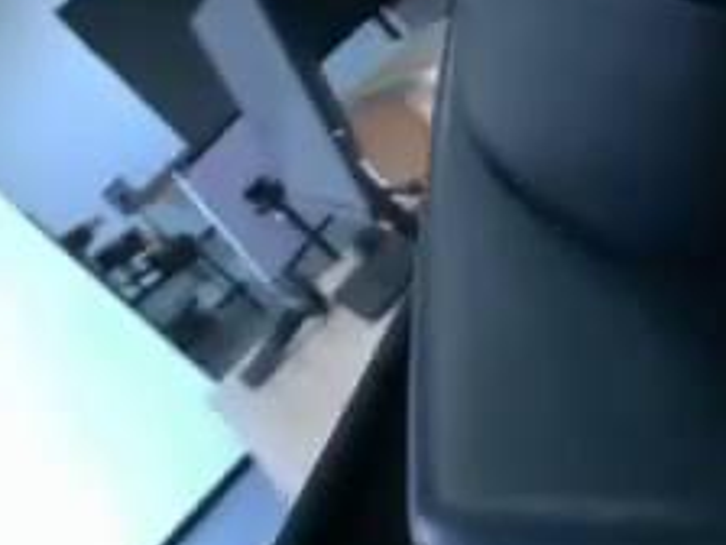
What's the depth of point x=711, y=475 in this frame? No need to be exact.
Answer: About 6cm from the camera.
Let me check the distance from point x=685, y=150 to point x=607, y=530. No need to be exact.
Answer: It's about 2cm.
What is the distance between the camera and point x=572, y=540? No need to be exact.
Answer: It's 6cm away.
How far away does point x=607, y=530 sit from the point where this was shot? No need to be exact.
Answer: That's 6cm.
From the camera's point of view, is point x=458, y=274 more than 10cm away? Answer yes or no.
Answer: No
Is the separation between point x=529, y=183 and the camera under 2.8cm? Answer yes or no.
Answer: No
